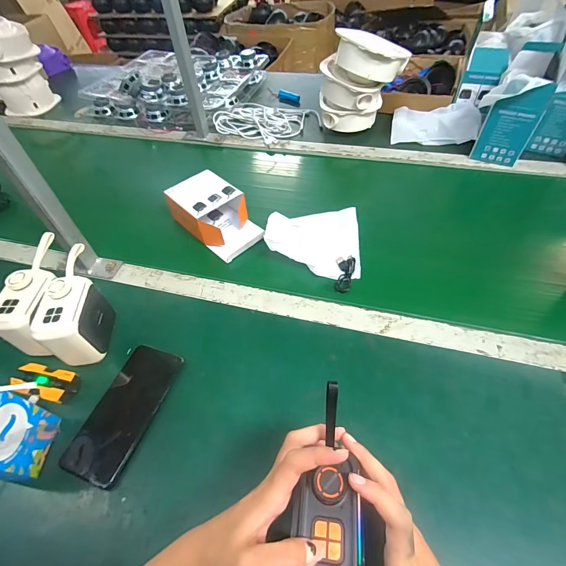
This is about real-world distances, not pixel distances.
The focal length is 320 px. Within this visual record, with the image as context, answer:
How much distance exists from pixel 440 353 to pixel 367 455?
202 mm

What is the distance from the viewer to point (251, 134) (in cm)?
80.3

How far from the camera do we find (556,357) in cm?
40.3

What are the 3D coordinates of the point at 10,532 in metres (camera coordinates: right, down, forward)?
(-0.277, 0.253, 0.325)

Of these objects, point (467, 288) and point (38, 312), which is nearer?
point (38, 312)

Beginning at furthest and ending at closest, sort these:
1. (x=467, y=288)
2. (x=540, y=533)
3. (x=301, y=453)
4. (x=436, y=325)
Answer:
(x=467, y=288), (x=436, y=325), (x=540, y=533), (x=301, y=453)

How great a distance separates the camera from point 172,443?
359mm

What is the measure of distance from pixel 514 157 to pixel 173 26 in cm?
72.7

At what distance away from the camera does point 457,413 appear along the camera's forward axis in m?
0.371

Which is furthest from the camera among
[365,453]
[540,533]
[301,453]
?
[540,533]

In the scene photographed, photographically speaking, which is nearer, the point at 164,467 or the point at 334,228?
the point at 164,467

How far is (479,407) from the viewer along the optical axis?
0.372 meters

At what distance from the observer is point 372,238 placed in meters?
0.982

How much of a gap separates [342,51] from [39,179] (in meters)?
0.585

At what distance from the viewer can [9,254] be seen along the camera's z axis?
0.578 metres

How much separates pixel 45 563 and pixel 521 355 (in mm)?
573

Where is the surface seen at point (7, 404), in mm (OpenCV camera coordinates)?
(-275, 121, 318)

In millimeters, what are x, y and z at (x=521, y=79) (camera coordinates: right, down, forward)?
(416, -355, 557)

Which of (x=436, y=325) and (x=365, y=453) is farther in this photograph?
(x=436, y=325)

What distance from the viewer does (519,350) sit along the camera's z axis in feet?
1.357

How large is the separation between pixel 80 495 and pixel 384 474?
1.042 ft

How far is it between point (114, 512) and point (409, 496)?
0.302 metres

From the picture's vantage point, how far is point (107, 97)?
0.924 meters
